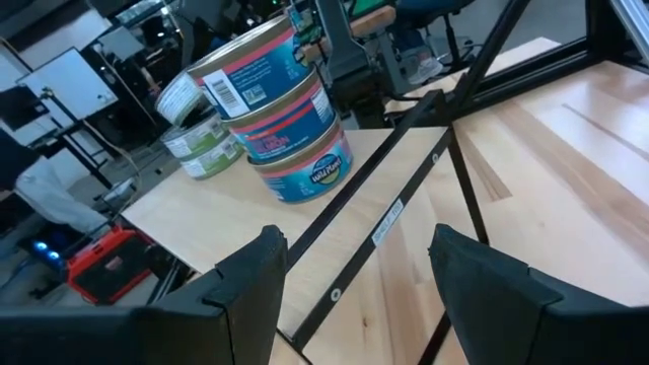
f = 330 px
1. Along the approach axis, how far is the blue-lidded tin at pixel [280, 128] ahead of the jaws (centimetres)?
13.8 centimetres
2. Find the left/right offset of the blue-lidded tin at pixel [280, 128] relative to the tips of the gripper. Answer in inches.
1.7 inches to the left
